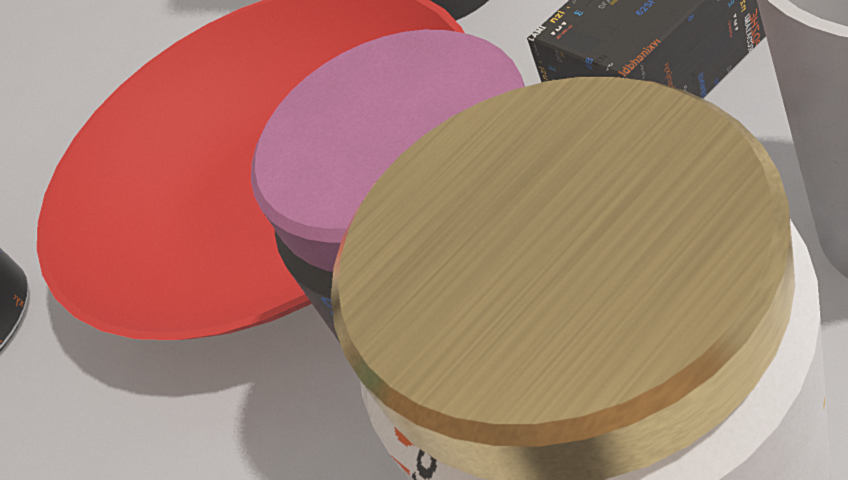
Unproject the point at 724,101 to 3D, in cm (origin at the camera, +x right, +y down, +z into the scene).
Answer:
(10.6, -4.9, 34.4)

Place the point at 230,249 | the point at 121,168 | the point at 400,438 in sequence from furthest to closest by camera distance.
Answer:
the point at 121,168 > the point at 230,249 > the point at 400,438

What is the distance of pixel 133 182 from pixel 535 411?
0.318 meters

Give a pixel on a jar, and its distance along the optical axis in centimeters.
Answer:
[585, 295], 12.9 centimeters

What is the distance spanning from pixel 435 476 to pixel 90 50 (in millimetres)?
439

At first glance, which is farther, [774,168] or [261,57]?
[261,57]

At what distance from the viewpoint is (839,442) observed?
0.255 metres

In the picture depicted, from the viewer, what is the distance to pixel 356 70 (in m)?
0.230

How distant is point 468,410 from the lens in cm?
12.4

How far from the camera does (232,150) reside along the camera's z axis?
1.360 ft

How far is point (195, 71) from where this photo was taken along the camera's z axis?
16.78 inches

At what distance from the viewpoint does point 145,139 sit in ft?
1.365

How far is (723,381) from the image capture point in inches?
4.74

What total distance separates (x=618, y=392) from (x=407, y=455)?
0.039 m

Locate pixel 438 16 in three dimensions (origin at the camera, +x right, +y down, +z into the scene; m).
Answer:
(0.006, -0.085, 0.375)

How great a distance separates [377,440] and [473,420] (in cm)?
18.5

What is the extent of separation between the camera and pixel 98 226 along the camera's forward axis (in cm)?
38.7

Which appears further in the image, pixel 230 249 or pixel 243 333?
pixel 230 249
